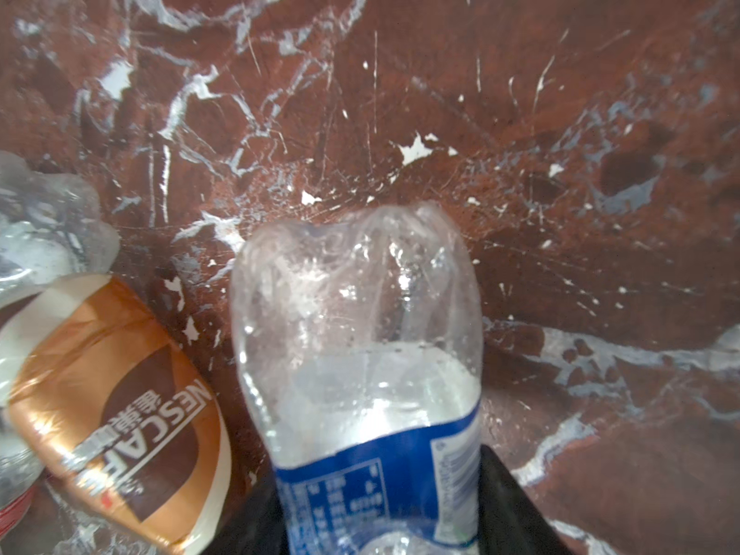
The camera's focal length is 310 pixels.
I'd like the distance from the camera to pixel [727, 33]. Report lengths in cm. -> 9.2 cm
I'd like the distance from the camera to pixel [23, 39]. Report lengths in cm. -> 17.8 cm
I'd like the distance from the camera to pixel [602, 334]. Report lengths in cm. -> 11.2 cm
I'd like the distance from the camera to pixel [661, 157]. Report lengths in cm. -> 10.0 cm
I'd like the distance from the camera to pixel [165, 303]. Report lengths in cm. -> 17.2 cm
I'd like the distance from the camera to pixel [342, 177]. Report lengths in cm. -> 13.4 cm
